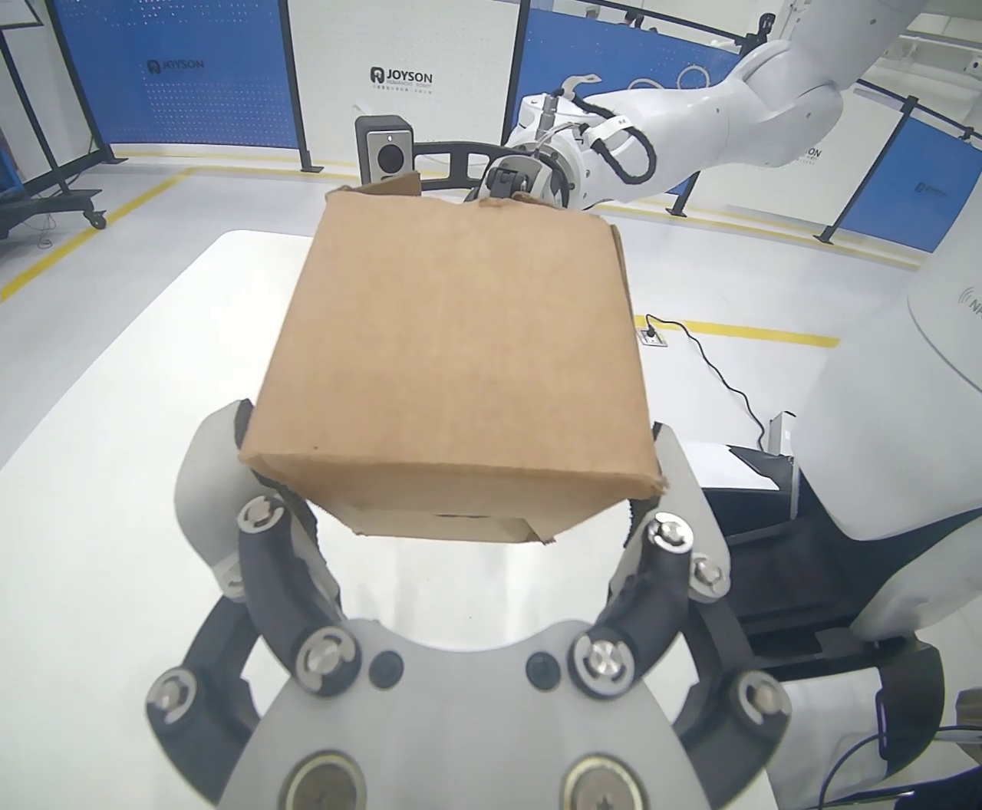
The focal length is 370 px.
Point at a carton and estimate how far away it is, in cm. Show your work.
Location: (451, 345)
Edge pixels: (271, 358), (643, 378)
Size in the image = sqrt((643 - 271)^2 + (378 - 358)^2) = 373 px
Actual size: about 8.6 cm
Depth = focal length * actual size / size in the image = 370 * 8.6 / 373 = 8.5 cm
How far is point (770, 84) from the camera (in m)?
0.30
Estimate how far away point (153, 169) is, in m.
2.46
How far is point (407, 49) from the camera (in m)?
2.17
